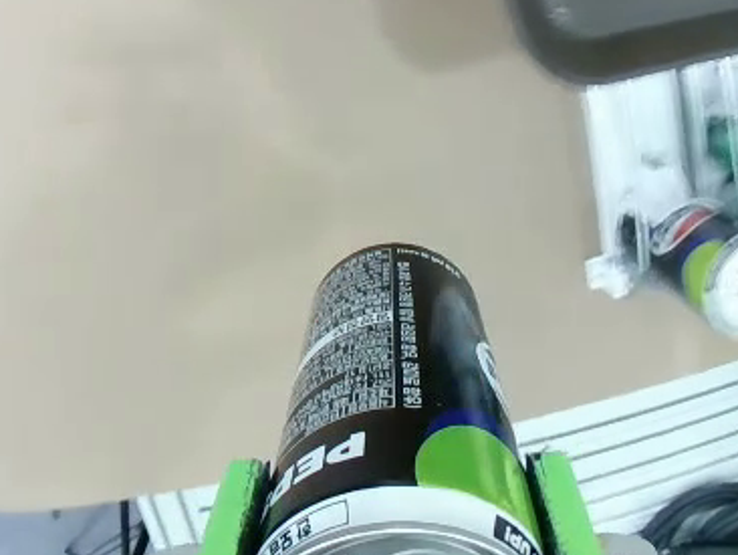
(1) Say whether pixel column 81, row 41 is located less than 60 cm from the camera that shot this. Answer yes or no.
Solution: Yes
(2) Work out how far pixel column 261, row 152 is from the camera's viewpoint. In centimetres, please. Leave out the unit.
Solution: 45
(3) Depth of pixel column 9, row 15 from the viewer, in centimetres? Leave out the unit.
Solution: 42
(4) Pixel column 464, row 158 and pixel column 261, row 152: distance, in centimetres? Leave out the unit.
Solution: 13
